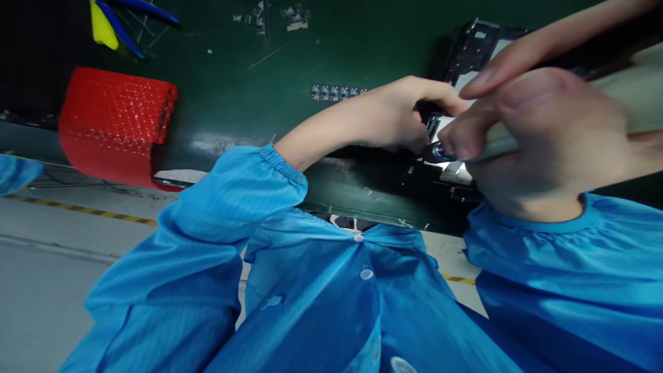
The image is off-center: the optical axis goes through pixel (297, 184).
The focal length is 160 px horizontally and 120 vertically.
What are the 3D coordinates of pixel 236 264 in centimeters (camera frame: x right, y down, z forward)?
(-8.6, 15.0, 23.0)

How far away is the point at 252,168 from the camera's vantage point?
0.130 meters

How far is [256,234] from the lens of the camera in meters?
0.405

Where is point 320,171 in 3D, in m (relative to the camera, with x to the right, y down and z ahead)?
(0.032, -0.023, 0.221)

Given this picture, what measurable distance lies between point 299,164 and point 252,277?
0.401m

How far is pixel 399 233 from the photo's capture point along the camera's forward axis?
14.79 inches

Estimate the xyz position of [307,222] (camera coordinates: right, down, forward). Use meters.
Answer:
(0.024, 0.116, 0.376)

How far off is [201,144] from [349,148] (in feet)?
0.670

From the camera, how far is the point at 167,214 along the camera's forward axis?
0.187 meters

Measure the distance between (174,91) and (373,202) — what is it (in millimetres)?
326

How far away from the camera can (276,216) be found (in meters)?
0.396

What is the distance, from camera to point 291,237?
366 mm

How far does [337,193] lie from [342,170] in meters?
0.043

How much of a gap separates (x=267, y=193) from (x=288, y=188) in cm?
2.4

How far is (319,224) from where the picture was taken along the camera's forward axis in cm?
36.7

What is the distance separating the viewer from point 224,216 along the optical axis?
6.14 inches

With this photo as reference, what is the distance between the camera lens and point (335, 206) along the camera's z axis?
0.223m

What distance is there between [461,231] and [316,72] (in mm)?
339
